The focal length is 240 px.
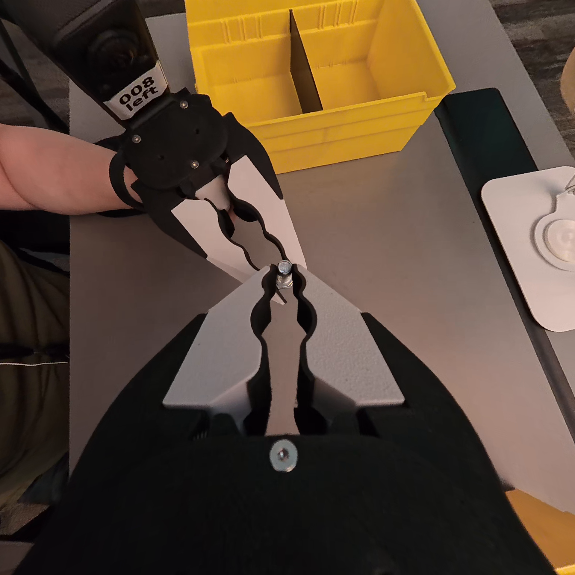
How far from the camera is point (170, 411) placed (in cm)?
6.2

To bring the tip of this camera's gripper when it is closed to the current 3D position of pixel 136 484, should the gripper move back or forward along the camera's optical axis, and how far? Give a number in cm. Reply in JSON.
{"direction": "back", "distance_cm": 10.7}

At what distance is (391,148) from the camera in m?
0.36

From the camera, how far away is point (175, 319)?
0.31 meters

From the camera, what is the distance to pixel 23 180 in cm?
29.0

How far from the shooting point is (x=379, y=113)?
0.28 m

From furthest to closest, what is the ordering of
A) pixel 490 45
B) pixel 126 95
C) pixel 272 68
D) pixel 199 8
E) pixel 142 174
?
pixel 490 45, pixel 272 68, pixel 199 8, pixel 142 174, pixel 126 95

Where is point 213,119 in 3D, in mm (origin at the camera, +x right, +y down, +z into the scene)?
(-51, -116, 167)

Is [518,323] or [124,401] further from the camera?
[518,323]

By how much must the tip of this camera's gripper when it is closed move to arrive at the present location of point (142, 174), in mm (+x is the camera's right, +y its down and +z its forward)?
(-97, -64, 11)

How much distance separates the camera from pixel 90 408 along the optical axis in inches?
11.37

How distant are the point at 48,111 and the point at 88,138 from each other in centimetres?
54.0

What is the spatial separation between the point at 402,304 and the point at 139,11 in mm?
336

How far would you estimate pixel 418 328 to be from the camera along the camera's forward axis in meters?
0.31

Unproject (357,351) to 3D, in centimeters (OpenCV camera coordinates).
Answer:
(2.3, 2.1, 7.9)

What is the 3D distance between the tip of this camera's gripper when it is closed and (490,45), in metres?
0.60

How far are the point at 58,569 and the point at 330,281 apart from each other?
0.31 m

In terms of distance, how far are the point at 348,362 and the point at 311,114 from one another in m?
0.28

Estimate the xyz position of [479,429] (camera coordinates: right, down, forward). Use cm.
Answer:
(22.7, 16.8, 28.6)

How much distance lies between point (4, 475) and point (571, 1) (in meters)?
3.16

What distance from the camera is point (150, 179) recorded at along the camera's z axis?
164 mm

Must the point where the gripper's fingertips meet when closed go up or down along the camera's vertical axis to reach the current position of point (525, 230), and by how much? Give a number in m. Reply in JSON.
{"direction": "up", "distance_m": 0.067}

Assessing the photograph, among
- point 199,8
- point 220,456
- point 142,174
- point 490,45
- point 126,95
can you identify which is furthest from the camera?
point 490,45

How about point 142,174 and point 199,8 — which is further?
point 199,8

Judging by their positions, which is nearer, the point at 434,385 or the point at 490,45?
the point at 434,385

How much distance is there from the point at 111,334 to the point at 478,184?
1.822 feet

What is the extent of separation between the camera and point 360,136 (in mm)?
317
